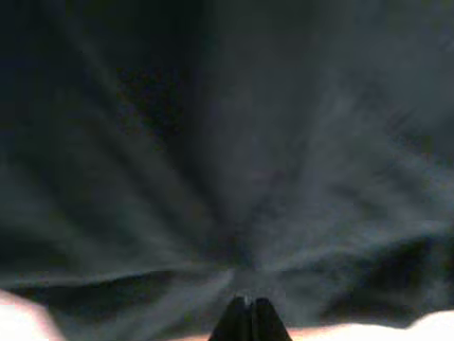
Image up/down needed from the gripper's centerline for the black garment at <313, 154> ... Up
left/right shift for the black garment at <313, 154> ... Right by 1 inch
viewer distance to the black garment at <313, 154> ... 5 inches
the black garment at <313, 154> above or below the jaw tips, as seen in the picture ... Above
